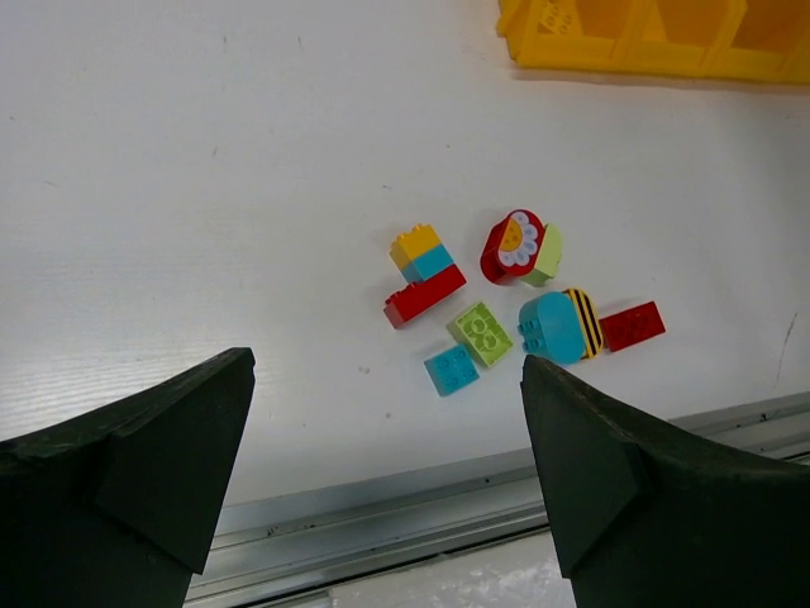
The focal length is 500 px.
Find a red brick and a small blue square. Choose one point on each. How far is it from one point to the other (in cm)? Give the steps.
Red brick: pixel (632, 326), depth ≈ 45.3 cm
Small blue square: pixel (451, 370), depth ≈ 39.6 cm
Gap in the image plane ≈ 17.5 cm
Depth gap = 45.3 − 39.6 = 5.7 cm
Straight-line distance = √(gap in the image plane² + depth gap²) = √(17.5² + 5.7²) = 18.4 cm
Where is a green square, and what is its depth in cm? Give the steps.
Position in the image: (482, 333)
Edge pixels: (463, 313), (501, 359)
Span in the image = √((501 − 463)² + (359 − 313)²) = 60 px
Physical span ≈ 4.9 cm
Distance from the camera = focal length × physical span / span in the image = 500 × 4.9 / 60 = 40.8 cm
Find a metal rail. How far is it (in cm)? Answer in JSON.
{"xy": [418, 519], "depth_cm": 38.7}
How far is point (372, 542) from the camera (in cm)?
37.4
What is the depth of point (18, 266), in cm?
33.9
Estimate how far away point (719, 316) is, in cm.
51.1
